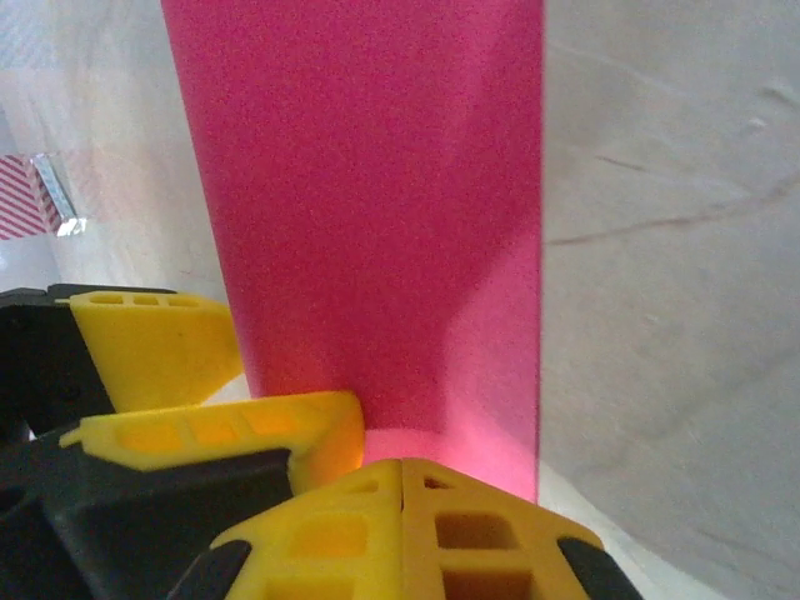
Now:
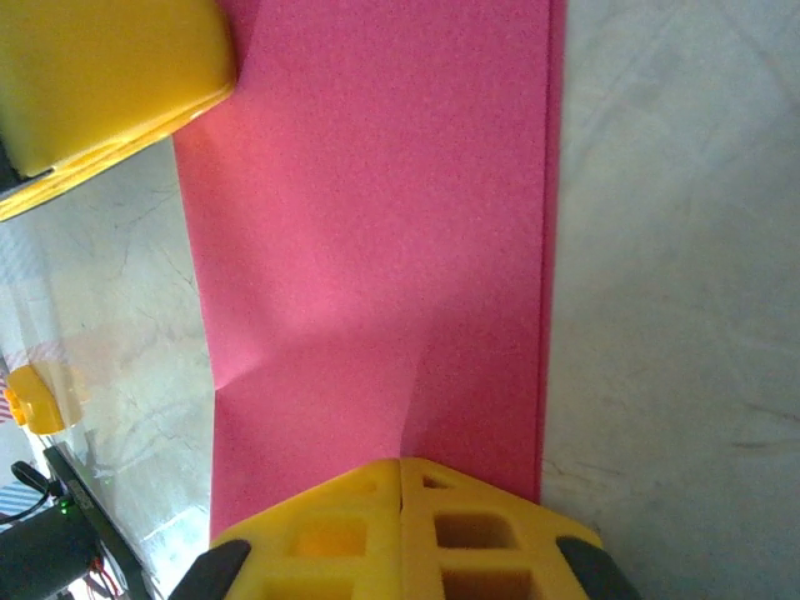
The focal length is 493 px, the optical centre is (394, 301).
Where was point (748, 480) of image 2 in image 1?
out of view
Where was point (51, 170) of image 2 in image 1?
moved
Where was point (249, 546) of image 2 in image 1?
on the gripper
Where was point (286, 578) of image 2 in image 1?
on the gripper
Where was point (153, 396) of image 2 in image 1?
hidden
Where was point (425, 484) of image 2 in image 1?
on the gripper
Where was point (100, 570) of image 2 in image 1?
out of view
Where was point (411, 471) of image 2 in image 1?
on the gripper
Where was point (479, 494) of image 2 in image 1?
on the gripper
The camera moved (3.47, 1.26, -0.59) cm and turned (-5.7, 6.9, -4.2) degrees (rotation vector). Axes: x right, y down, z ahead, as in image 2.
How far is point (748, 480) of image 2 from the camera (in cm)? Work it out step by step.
Same point in image 1: out of view, so can't triangulate
Depth ≈ 5.2 cm
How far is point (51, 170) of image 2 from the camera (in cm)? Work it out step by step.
Same point in image 1: it moved, so can't triangulate
Depth ≈ 7.2 cm
